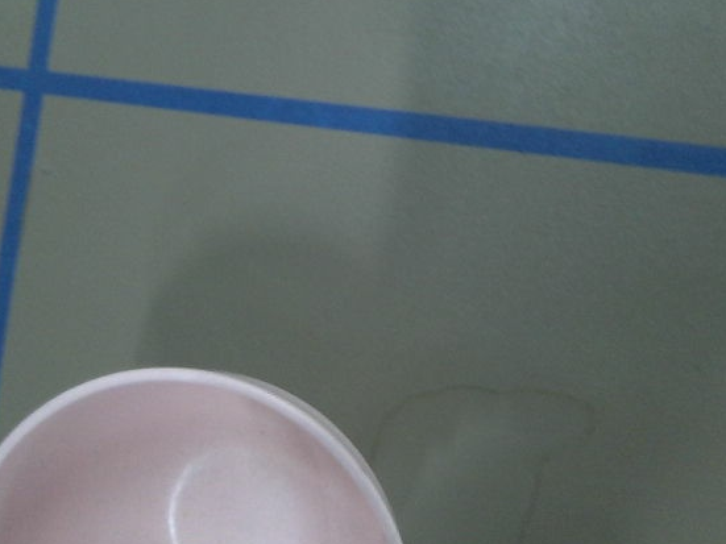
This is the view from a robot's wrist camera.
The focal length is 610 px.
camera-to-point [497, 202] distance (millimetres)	226
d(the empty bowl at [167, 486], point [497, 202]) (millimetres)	153
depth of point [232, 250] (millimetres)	244
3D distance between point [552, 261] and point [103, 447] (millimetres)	163
